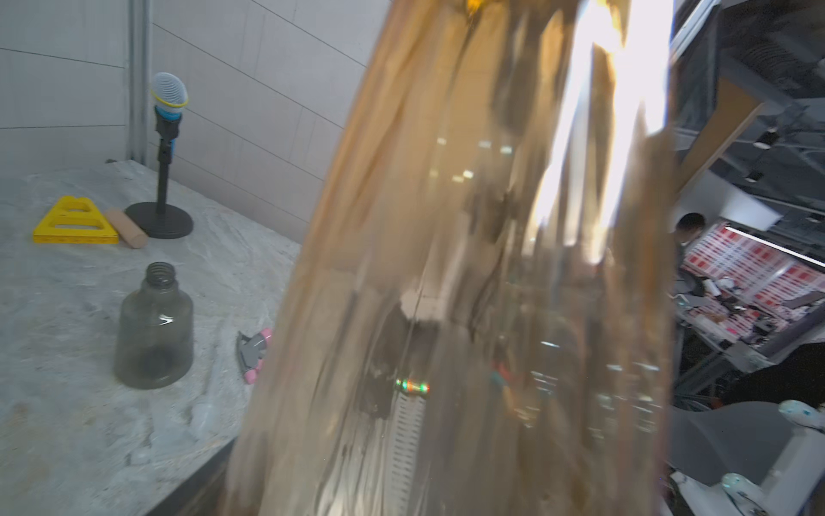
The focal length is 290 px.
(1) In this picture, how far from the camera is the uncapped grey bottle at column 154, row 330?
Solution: 35.4 centimeters, roughly.
